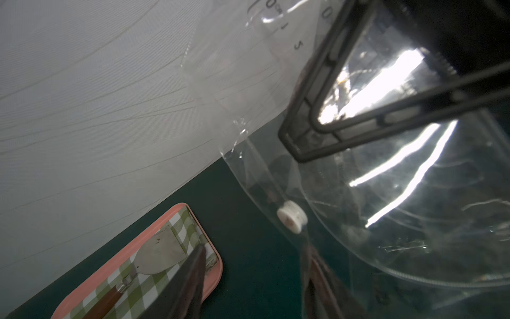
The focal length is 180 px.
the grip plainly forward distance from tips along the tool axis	11.2 cm
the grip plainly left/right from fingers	25.1 cm to the left
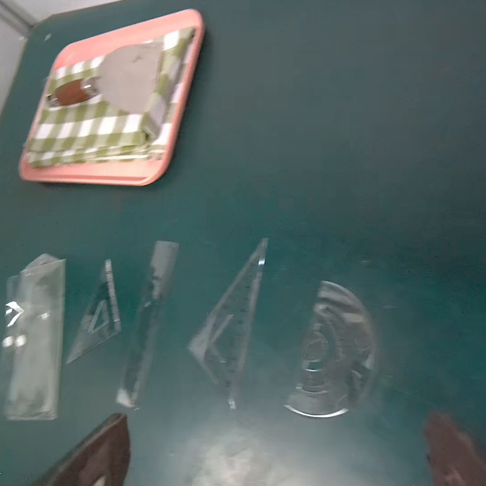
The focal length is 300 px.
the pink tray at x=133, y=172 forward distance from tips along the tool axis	32.2 cm
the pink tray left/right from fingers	17.5 cm to the left
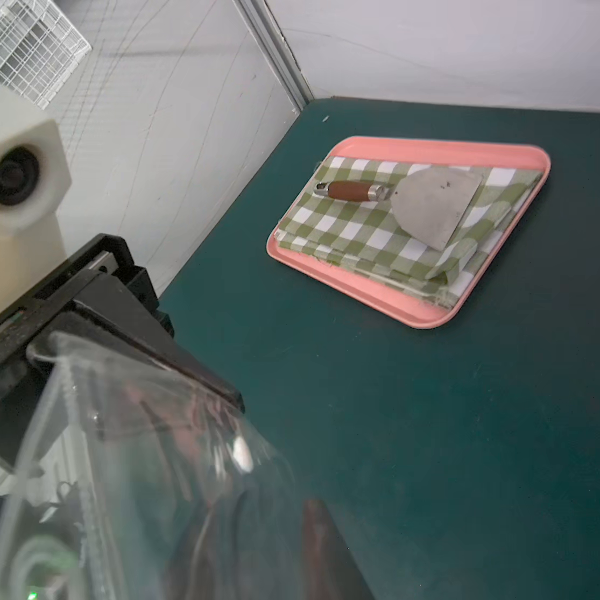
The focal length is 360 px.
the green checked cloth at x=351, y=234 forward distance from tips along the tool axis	42.1 cm
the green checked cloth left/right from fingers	13.3 cm to the right
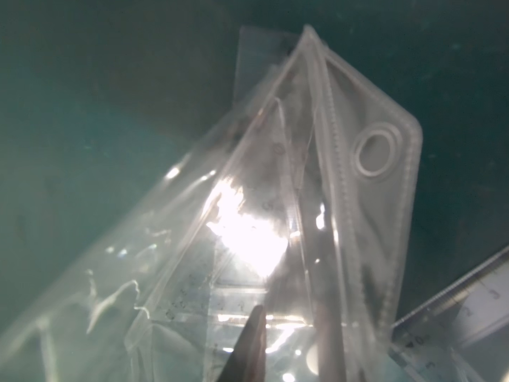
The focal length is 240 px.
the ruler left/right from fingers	7.5 cm to the right
